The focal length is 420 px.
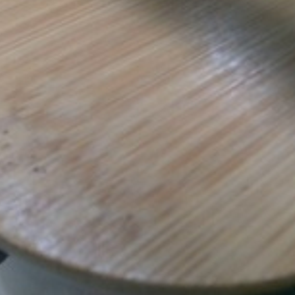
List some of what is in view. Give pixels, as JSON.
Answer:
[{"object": "round bamboo lid", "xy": [168, 101]}]

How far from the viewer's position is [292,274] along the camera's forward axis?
0.048 meters

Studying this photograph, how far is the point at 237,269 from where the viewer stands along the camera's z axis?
0.047 meters

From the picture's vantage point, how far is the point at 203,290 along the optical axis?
0.046 m

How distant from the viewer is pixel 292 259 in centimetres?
4.8
